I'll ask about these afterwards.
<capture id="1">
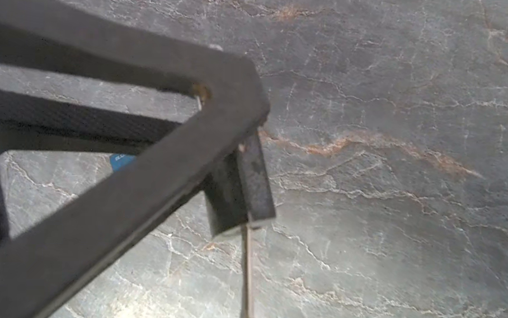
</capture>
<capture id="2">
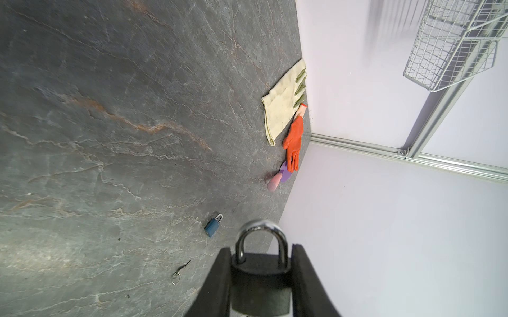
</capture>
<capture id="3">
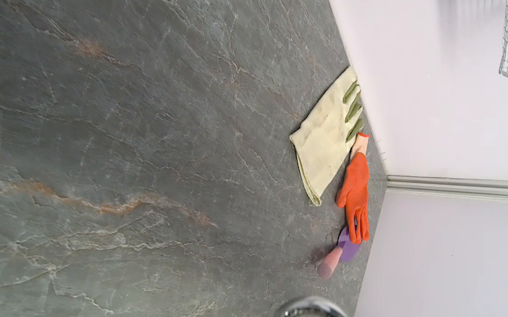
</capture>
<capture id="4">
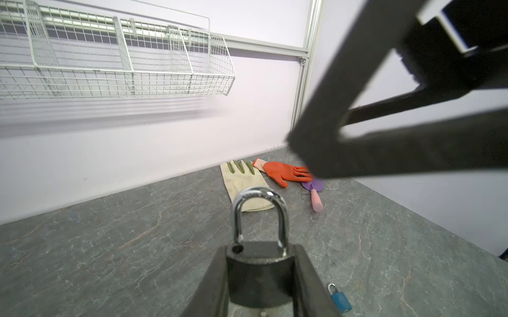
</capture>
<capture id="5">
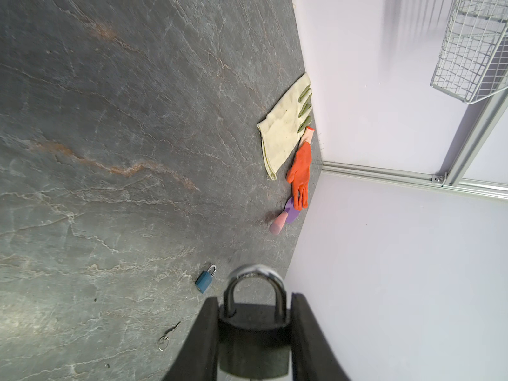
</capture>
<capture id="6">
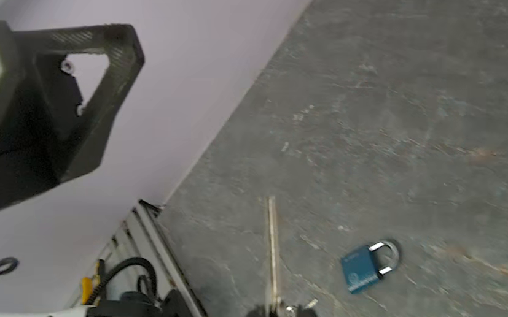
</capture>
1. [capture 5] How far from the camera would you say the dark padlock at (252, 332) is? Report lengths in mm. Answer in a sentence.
It's about 84 mm away.
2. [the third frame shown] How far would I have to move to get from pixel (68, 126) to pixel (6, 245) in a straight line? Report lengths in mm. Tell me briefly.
Somewhere around 82 mm.
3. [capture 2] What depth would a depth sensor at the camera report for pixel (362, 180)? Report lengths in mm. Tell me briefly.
About 739 mm.
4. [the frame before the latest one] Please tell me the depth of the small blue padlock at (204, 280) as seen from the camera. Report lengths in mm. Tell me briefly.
Estimated at 339 mm.
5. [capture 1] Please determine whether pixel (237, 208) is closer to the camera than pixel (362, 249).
yes
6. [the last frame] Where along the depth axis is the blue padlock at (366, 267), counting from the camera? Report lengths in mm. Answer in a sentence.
It's roughly 446 mm from the lens.
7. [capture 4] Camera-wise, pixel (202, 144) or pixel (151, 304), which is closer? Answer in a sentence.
The nearer one is pixel (151, 304).
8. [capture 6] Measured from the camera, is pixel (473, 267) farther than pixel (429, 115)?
no
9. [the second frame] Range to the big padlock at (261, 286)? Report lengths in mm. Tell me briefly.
About 82 mm from the camera.
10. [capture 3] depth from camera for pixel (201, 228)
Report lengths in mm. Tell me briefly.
Maybe 326 mm.
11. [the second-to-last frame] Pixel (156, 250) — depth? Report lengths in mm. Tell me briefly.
Looks like 263 mm.
